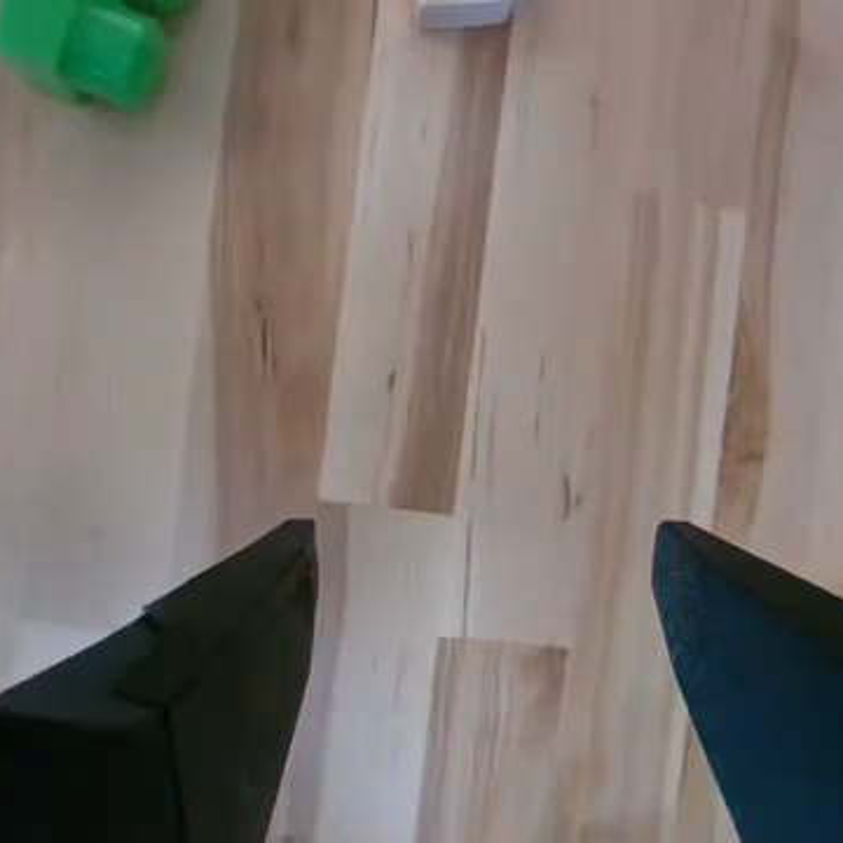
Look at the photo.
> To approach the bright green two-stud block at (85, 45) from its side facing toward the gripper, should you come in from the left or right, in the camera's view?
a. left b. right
b
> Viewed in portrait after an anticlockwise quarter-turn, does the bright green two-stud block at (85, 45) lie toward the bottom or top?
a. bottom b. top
a
